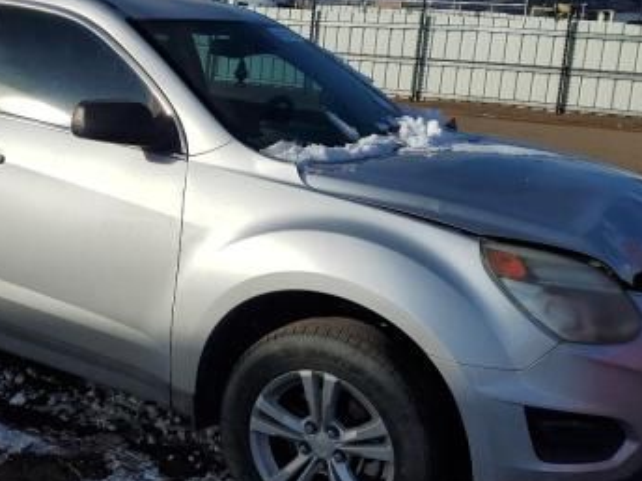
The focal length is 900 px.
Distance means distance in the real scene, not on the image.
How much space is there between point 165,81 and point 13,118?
658 mm

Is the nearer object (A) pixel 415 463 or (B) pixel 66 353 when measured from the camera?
(A) pixel 415 463

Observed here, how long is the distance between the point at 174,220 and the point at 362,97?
1.46 metres

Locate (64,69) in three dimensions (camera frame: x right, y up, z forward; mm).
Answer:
(-1002, 668, 3430)

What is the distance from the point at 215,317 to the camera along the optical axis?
3.00 metres

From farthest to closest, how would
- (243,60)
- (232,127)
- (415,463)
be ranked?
(243,60), (232,127), (415,463)

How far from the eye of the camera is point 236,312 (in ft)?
9.87

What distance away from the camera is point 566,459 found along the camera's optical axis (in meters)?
2.68

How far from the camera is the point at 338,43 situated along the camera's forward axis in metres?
25.4

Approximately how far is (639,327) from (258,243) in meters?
1.17

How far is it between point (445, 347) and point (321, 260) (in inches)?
18.0

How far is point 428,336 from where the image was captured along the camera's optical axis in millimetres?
2679

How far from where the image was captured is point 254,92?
366 centimetres

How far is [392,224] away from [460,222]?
0.20 metres

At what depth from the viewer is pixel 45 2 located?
3535 mm

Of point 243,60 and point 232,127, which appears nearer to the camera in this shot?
point 232,127

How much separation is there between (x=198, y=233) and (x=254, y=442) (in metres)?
0.72

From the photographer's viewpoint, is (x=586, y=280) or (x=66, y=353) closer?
(x=586, y=280)

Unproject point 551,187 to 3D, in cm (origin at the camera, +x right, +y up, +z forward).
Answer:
(80, 19, 324)

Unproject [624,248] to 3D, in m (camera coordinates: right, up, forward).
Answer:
(0.94, -0.02, 2.92)

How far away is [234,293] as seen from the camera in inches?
116

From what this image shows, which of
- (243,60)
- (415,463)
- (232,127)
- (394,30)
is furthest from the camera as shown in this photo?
(394,30)

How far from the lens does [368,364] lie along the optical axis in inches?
108
